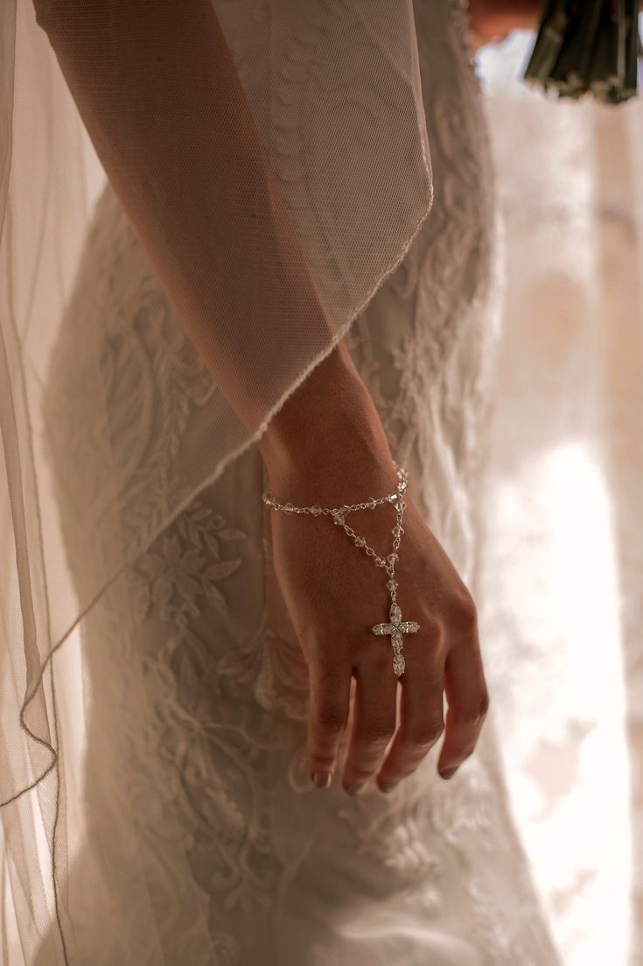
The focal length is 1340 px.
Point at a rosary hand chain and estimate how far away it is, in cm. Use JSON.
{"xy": [380, 560], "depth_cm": 56.3}
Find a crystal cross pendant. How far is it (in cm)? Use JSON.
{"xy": [397, 635], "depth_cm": 56.0}
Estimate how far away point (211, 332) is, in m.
0.544
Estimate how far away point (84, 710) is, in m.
0.603
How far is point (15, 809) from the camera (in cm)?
55.7
